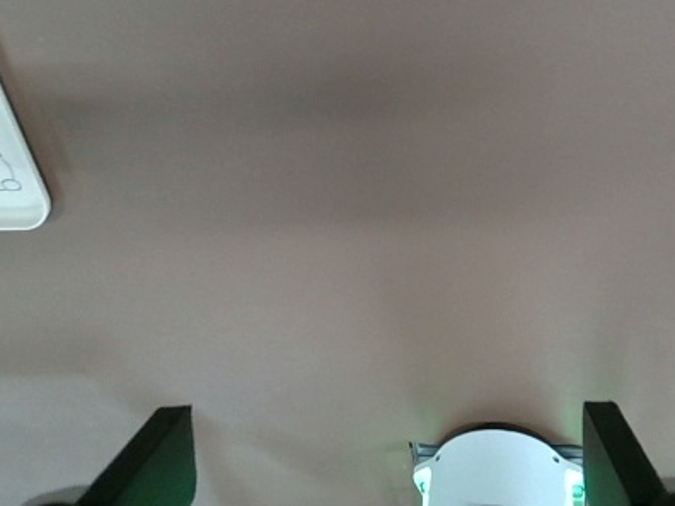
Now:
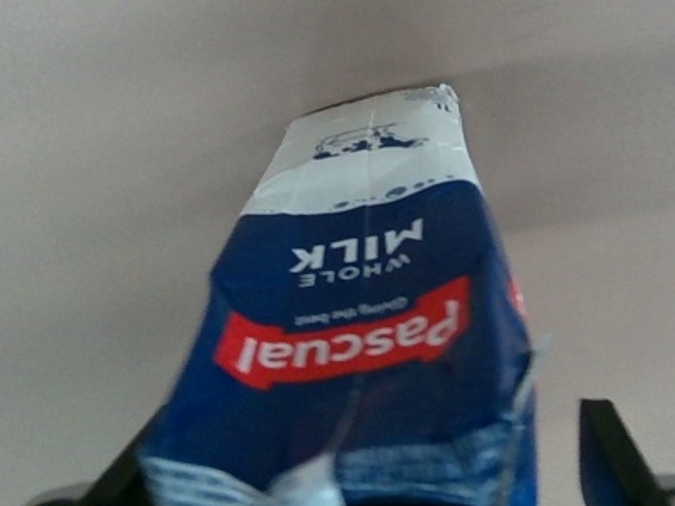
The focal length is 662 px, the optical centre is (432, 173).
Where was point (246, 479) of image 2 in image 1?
moved
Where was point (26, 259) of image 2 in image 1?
[299, 5]
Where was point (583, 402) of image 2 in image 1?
on the gripper
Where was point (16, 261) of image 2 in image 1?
[292, 5]
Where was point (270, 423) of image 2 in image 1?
moved
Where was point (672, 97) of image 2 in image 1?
out of view
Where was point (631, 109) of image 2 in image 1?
out of view
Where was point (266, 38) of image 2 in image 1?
out of view
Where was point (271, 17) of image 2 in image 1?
out of view
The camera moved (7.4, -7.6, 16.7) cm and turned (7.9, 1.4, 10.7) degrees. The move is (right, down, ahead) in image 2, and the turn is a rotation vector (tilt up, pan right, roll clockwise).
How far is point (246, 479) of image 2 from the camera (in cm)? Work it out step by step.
Same point in image 1: it moved, so can't triangulate
Depth by eye ≈ 10.0 cm
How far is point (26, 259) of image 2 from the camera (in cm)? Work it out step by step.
Same point in image 1: (299, 5)
Lens distortion: small
Corrected for the turn = (299, 5) rotated by (-7.9, -1.4, -10.7) degrees = (265, 127)
Disparity in x = 265 - 26 = 239 px
Pixels from centre = 265 - 432 = -167 px
Depth = (focal length · move right - pixels from centre · move ahead) / disparity = (662 · 7.4 - (-167) · 16.7) / 239 = (4898.8 - (-2788.9)) / 239 = 7687.7 / 239 = 32.2 cm
